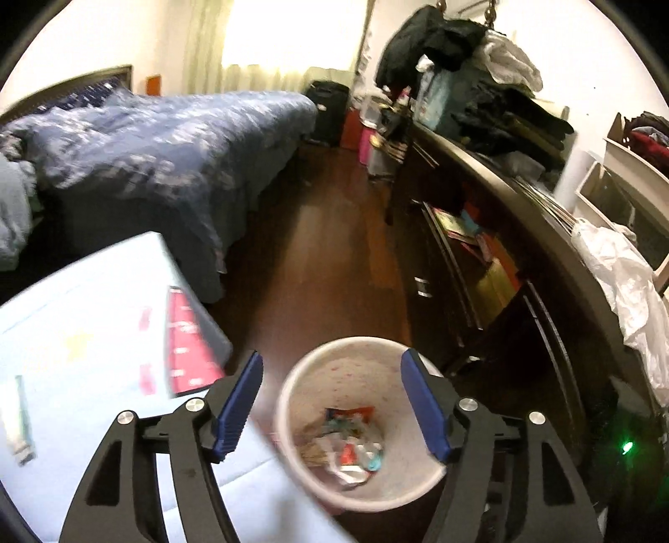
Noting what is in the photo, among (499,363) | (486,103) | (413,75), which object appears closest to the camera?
(499,363)

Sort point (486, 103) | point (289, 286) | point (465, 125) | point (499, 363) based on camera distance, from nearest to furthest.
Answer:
point (499, 363) < point (486, 103) < point (465, 125) < point (289, 286)

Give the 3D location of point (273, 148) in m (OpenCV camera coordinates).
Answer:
(-0.253, -0.621, 1.002)

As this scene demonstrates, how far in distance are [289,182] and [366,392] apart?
1518 mm

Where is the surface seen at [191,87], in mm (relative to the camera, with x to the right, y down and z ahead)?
(-1699, -2455, 2072)

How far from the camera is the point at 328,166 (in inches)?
78.48

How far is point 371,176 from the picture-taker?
192.1cm

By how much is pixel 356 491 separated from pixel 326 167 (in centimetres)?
211.9

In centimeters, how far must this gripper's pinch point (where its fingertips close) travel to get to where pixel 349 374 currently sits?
27.3

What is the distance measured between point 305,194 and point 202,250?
43.57 inches

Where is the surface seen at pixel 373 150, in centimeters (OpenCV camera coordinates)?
(35.2, -111.5, 185.0)

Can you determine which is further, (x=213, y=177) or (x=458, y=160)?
(x=458, y=160)

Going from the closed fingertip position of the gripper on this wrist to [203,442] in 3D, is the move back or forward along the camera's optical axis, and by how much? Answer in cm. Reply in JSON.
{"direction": "back", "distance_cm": 7.2}

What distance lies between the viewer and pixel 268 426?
0.58 m

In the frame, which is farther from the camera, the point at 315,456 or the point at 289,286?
the point at 289,286

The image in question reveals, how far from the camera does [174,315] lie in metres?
0.21

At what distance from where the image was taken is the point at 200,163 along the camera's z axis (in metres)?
0.42

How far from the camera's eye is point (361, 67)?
198.4 cm

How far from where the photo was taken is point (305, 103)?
126.0 centimetres

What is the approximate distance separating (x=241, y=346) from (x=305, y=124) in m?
1.32

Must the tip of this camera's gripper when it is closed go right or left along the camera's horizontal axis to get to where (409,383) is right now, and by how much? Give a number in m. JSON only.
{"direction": "right", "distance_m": 0.034}

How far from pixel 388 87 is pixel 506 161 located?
1185 mm

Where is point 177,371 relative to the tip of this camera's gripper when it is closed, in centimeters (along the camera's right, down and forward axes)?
(-12.2, 3.3, 4.1)

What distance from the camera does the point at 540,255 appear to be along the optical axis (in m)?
0.31

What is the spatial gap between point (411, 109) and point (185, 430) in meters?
1.84

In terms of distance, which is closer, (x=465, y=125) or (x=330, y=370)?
(x=330, y=370)

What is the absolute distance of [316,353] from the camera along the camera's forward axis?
29.8 centimetres
